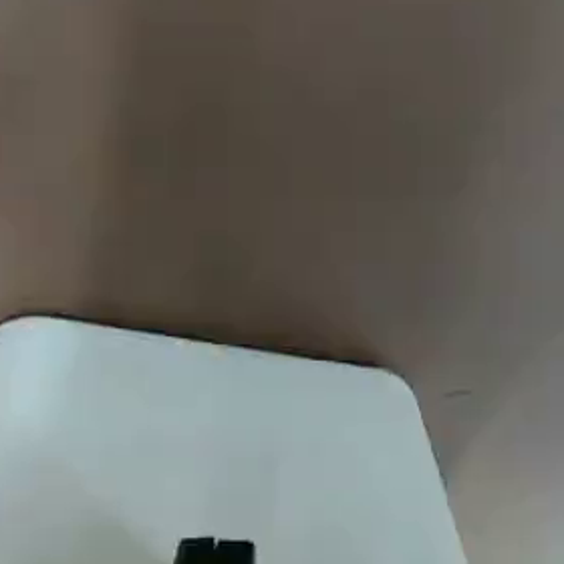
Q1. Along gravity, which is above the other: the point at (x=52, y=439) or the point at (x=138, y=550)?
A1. The point at (x=138, y=550) is higher.

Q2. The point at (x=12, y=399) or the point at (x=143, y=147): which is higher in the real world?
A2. It's the point at (x=12, y=399).

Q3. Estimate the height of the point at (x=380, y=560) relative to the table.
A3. Its height is 2.9 inches.

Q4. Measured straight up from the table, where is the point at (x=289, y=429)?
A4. It's 1.4 inches up.

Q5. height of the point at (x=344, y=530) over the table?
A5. It's 2.6 inches up.

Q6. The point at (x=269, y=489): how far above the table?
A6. It's 2.2 inches up.

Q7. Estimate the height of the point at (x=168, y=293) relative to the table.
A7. Its height is 0.0 inches.

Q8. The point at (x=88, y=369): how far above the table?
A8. It's 0.9 inches up.

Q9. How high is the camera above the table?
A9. The camera is at 6.5 inches.

